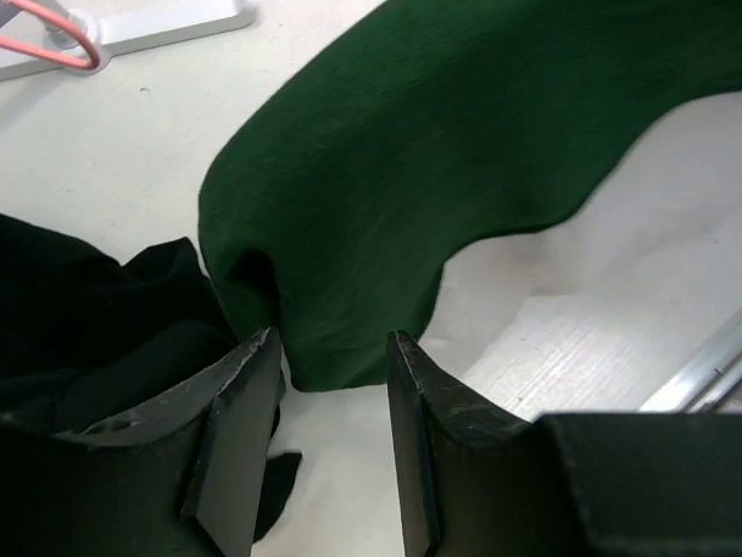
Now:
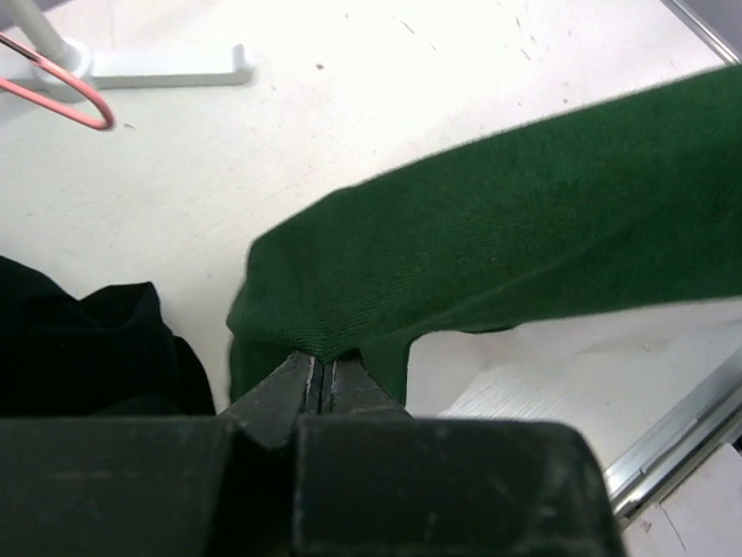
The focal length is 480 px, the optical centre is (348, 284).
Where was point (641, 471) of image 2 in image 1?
[717, 370]
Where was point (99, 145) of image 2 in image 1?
[120, 113]
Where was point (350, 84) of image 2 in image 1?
[358, 5]
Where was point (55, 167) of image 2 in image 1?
[84, 142]
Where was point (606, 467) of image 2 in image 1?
[673, 371]
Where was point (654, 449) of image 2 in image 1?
[731, 346]
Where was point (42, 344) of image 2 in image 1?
[91, 303]
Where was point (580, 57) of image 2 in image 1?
out of view
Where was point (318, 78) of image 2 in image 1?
[324, 5]
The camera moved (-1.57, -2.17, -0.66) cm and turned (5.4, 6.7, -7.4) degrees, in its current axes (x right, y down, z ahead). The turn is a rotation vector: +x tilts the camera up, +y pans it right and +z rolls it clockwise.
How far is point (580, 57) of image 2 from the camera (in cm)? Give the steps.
Same point in image 1: out of view, so can't triangulate
Depth ≈ 53.3 cm
